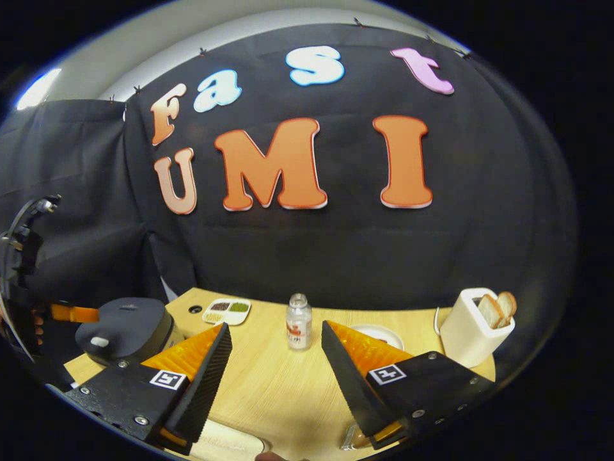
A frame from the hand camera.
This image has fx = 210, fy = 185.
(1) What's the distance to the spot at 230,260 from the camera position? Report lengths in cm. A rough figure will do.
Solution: About 73 centimeters from the camera.
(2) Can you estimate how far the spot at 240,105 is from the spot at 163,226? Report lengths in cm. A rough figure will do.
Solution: 77 centimeters or so.
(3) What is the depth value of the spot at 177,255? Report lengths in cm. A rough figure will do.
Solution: Maybe 90 centimeters.
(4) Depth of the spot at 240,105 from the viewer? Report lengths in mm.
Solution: 551 millimeters.
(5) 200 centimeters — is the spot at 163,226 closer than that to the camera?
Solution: yep
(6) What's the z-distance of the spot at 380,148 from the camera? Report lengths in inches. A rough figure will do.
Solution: Around 20 inches.
